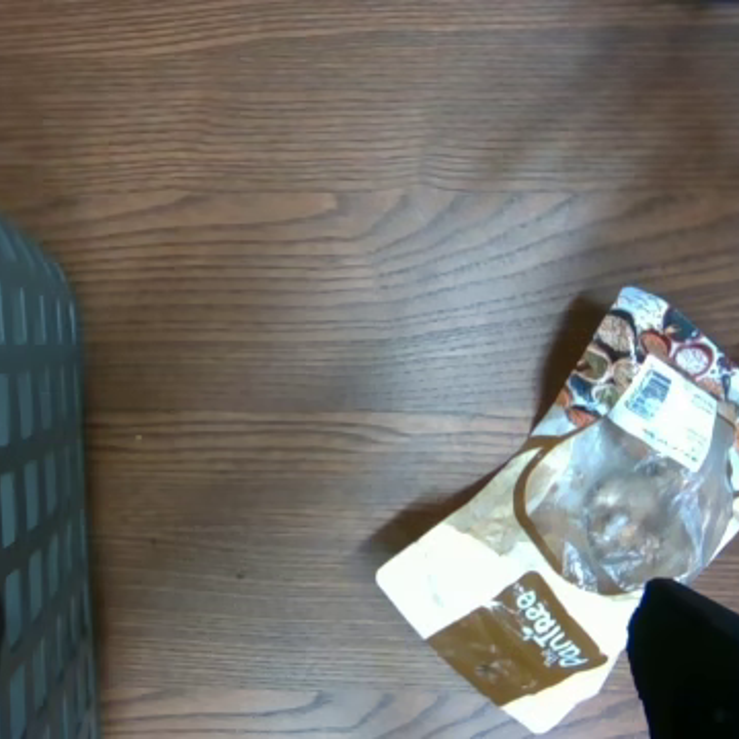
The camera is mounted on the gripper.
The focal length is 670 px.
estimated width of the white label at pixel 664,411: 47 millimetres
